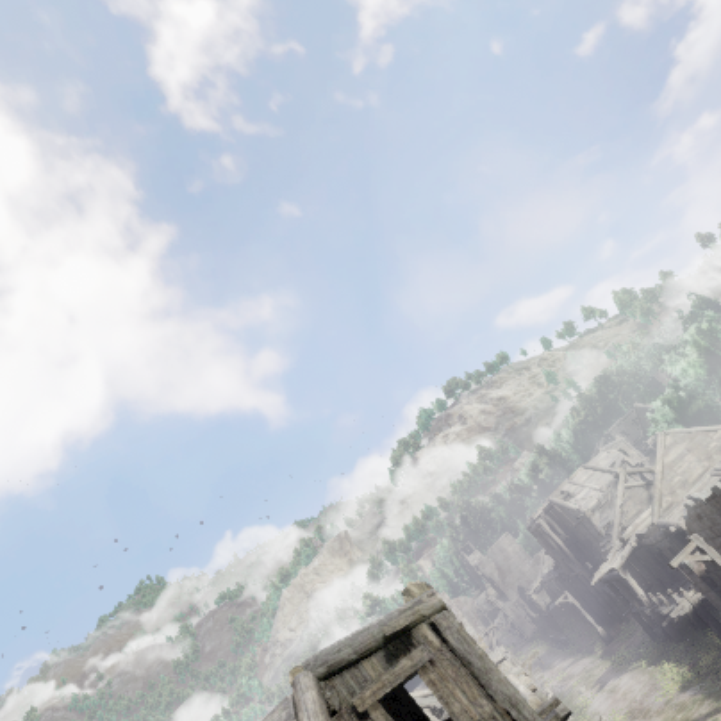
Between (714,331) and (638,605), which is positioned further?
(714,331)

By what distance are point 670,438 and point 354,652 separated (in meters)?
30.6

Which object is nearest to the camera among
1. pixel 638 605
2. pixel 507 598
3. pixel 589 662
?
pixel 638 605

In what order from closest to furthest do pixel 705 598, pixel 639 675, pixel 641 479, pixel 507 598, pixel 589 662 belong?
pixel 705 598 → pixel 639 675 → pixel 589 662 → pixel 641 479 → pixel 507 598

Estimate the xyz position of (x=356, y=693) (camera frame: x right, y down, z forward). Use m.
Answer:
(-0.08, 5.00, 9.17)

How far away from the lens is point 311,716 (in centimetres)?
800

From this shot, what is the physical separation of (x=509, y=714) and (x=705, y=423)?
4279 cm

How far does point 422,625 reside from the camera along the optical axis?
371 inches

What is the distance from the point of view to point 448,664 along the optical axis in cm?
915

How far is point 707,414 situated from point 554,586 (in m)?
31.2

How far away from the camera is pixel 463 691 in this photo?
8989 mm

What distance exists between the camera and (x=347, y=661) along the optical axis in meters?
9.30

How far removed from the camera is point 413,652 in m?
9.21

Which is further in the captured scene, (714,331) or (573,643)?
(573,643)

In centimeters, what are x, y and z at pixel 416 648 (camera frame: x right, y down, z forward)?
(85, 437, 923)

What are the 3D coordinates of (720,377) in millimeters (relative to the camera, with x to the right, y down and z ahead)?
(26666, 1032, 43492)

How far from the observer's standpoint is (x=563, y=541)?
57.8m

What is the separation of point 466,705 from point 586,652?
52803 millimetres

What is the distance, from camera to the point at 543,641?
71.3m

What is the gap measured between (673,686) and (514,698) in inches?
948

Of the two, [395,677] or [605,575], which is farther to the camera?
[605,575]

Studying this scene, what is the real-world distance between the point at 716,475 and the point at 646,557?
7.69m

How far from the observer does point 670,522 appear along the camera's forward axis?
30982 millimetres
